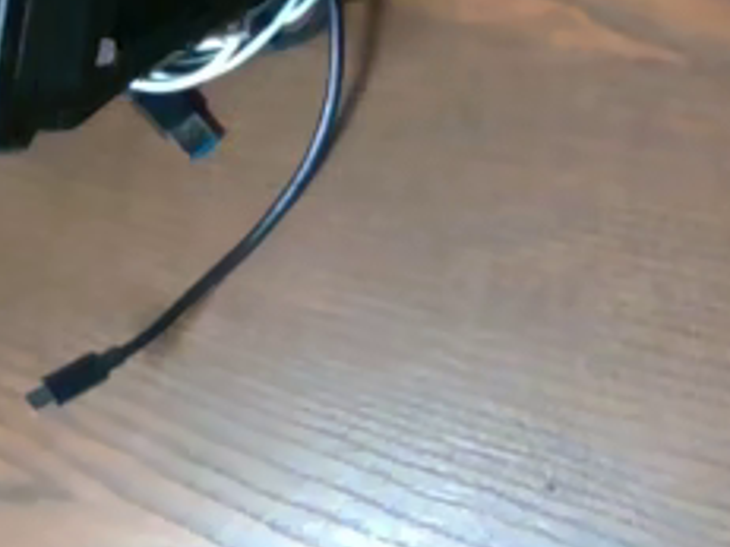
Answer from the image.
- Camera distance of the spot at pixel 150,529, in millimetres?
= 344
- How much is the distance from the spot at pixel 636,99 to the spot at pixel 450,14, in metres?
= 0.066
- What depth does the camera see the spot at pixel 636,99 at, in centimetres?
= 29.9
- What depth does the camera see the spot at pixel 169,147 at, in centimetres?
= 35.3
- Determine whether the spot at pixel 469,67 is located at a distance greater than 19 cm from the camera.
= yes
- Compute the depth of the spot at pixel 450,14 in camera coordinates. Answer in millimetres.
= 321
